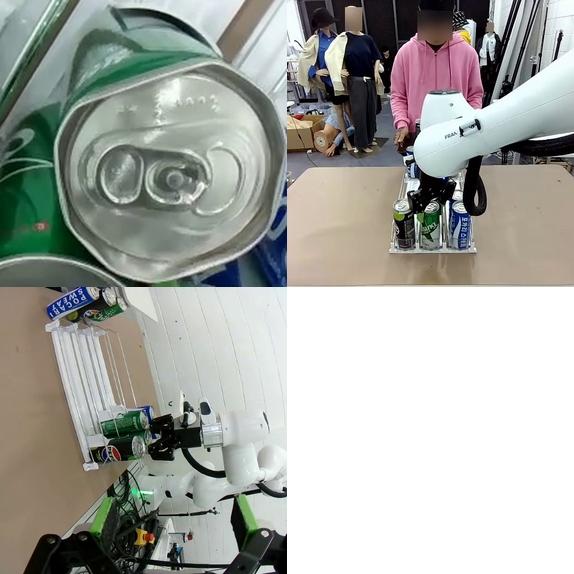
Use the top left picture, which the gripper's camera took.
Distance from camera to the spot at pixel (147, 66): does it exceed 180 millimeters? no
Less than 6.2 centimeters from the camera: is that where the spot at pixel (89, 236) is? no
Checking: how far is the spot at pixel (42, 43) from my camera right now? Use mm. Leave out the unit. 221
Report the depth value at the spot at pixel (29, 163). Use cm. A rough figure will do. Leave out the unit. 15
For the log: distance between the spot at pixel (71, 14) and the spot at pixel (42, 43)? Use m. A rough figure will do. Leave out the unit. 0.02
